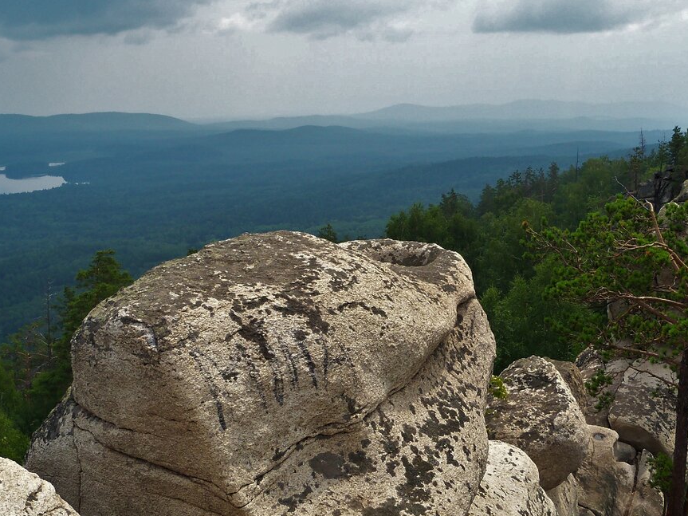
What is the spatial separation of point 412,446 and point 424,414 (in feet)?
2.11

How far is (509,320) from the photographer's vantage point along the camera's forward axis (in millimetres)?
55279

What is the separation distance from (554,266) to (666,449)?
28.5 ft

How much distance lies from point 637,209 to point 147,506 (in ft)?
46.7

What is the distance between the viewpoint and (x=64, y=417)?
8.78 m

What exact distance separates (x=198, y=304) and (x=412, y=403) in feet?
11.5

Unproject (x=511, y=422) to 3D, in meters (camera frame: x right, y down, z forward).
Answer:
(3.86, 3.79, 15.04)

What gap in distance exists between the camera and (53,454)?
339 inches

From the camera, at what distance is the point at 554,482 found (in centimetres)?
1466

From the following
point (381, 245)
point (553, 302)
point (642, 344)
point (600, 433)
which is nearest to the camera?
point (381, 245)

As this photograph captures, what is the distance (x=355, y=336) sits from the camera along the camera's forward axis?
28.1 ft

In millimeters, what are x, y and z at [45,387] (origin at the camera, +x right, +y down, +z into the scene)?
(-19336, 8415, 43716)

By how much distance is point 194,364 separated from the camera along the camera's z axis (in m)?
7.37

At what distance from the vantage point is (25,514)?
6.57 metres

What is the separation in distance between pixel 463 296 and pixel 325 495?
4.50 m

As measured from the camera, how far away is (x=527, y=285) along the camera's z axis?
60.9 meters

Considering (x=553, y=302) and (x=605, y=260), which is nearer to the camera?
(x=605, y=260)

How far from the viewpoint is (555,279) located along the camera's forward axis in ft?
54.8

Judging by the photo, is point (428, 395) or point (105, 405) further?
point (428, 395)

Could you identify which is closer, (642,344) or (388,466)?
(388,466)

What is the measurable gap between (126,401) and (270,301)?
2.01 meters

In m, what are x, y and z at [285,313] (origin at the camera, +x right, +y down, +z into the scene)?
(-0.72, 0.68, 8.18)

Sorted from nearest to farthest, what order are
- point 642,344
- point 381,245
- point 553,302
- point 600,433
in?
point 381,245 → point 642,344 → point 600,433 → point 553,302
